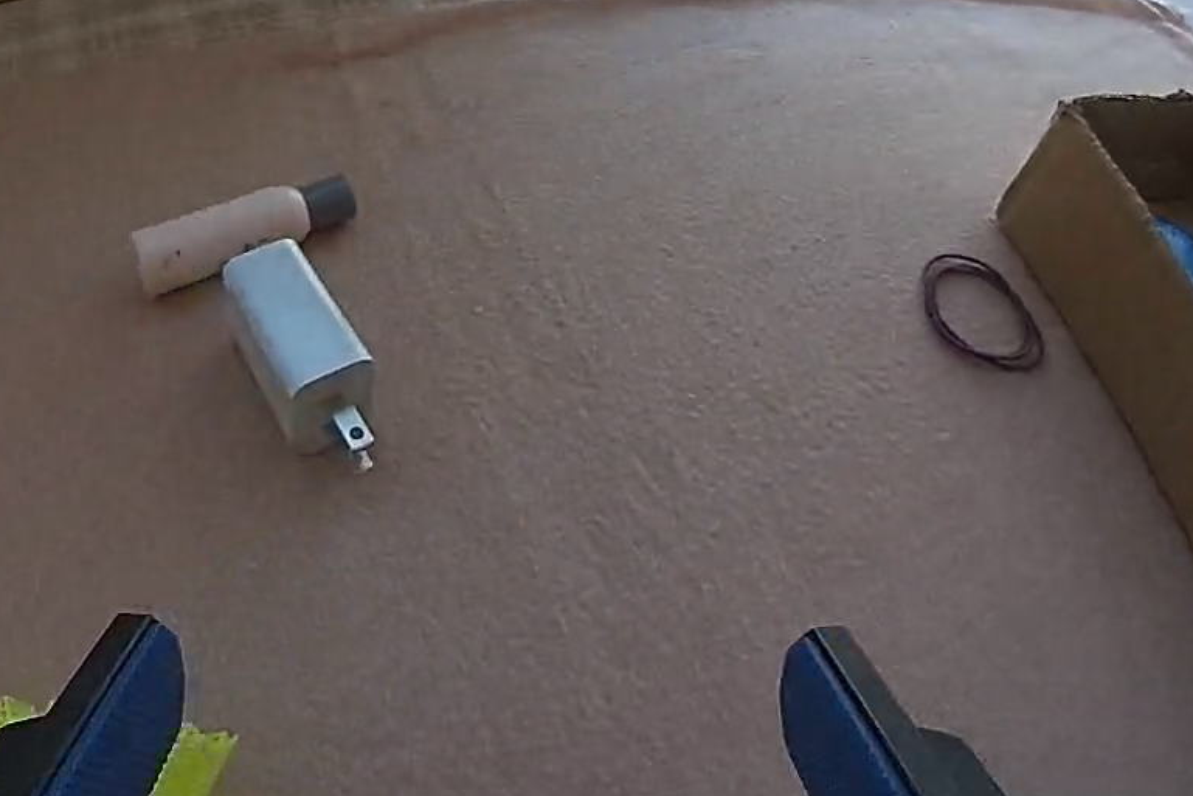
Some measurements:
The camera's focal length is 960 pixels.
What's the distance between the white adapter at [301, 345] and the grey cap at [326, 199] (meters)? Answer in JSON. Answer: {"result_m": 0.075}
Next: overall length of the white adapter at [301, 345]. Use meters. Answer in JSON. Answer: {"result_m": 0.065}
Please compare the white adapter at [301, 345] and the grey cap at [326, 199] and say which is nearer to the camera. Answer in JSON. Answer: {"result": "white adapter"}
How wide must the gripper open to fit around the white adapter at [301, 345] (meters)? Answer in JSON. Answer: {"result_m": 0.028}
